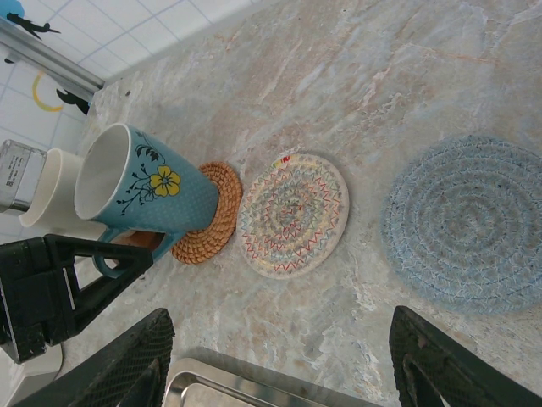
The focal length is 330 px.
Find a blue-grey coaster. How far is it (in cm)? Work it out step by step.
Position in the image: (471, 225)
Edges: (461, 137), (461, 309)
Size in pixels = 309 − 137 = 172 px
Actual size ≈ 10.6 cm
Distance = focal length × actual size / size in pixels = 330 × 10.6 / 172 = 20.3 cm
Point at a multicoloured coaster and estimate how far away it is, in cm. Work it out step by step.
Position in the image: (292, 214)
Edges: (247, 262), (338, 170)
Size in pixels = √((338 − 247)² + (262 − 170)²) = 129 px
Actual size ≈ 10.6 cm
Distance = focal length × actual size / size in pixels = 330 × 10.6 / 129 = 27.1 cm
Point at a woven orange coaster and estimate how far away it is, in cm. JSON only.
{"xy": [227, 199], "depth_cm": 32.1}
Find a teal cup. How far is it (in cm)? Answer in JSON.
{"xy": [148, 197], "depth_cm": 25.2}
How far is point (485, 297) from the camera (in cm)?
17.7
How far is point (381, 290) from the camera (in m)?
0.216
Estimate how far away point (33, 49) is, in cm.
58.7
